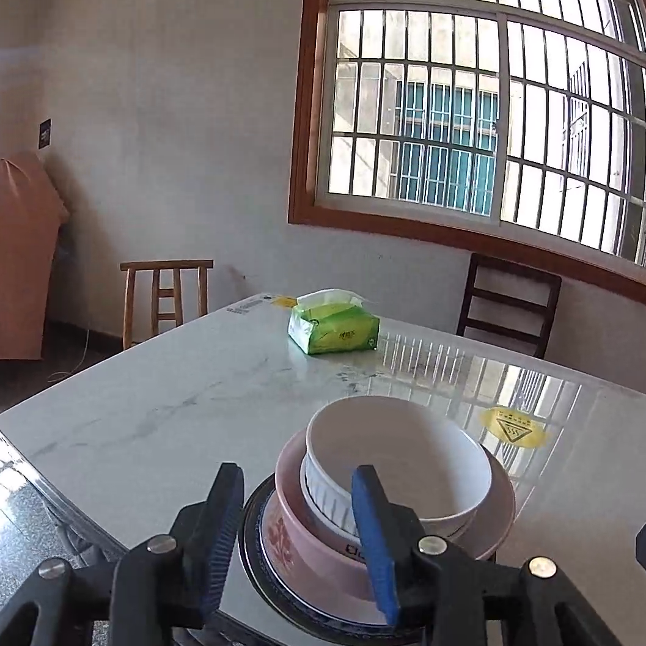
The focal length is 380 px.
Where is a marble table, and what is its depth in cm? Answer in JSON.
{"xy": [193, 403], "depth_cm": 46.0}
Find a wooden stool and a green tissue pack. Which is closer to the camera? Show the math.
Wooden stool: at (165, 299), depth ≈ 156.3 cm
Green tissue pack: at (337, 330), depth ≈ 59.8 cm
Comparison: 59.8 < 156.3
Answer: green tissue pack
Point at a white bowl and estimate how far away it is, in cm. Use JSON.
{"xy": [400, 458], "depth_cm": 23.3}
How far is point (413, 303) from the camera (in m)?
1.283
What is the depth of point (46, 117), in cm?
162.6
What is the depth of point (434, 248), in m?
1.182
